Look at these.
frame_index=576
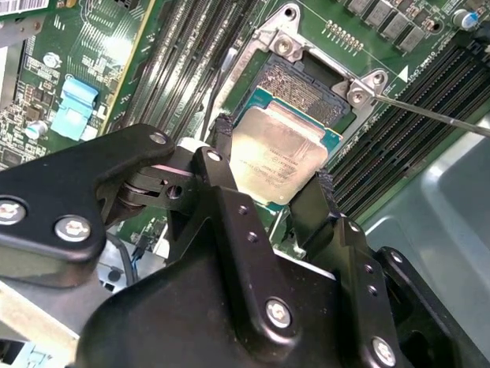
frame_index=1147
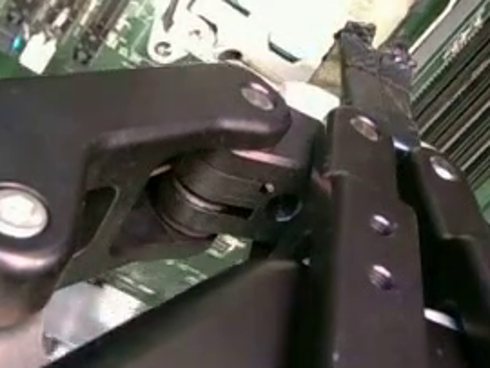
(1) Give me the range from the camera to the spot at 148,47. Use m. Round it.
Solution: roughly 0.22 meters
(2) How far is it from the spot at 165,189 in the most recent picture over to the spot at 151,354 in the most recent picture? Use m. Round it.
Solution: roughly 0.04 meters
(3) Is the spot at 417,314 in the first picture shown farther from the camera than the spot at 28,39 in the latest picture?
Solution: no
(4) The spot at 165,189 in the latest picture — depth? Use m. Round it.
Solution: roughly 0.11 meters
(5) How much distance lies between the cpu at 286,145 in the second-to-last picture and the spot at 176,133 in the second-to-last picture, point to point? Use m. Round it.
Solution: roughly 0.07 meters
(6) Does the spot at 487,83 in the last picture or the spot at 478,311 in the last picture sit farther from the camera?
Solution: the spot at 487,83 in the last picture
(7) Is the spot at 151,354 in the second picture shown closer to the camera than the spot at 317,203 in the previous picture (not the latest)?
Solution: yes
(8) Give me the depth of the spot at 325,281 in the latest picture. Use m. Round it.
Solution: roughly 0.08 meters
